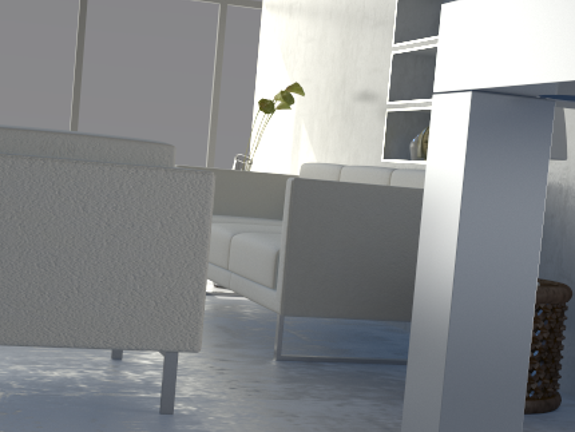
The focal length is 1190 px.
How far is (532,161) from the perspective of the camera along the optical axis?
130cm

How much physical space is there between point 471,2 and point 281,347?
2.61 m

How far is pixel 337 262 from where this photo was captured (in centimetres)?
379

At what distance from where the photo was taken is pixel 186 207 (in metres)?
2.82

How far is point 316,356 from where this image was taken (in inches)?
152

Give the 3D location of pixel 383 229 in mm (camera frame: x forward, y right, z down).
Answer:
(3829, 309, 44)

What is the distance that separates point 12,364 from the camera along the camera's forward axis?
3343mm

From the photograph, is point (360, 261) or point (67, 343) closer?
point (67, 343)

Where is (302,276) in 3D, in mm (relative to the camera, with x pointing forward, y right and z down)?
(3759, 49, 191)

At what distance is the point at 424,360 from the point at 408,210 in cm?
253

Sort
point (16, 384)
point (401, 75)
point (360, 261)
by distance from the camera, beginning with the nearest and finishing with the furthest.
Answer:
point (16, 384), point (360, 261), point (401, 75)

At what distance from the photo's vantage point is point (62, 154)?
2795 millimetres

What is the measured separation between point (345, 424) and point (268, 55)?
445 centimetres

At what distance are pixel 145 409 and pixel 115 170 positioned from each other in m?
0.59

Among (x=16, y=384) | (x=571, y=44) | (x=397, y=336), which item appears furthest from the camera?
(x=397, y=336)

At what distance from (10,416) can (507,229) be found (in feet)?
5.60

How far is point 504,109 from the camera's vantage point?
1.29 m

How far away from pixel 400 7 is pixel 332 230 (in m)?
1.76

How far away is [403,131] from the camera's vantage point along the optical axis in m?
5.25

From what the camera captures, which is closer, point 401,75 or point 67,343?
point 67,343

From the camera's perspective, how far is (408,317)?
3875mm

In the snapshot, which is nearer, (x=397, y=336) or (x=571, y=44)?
(x=571, y=44)

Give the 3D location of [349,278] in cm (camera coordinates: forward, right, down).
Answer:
(381, 20, 20)
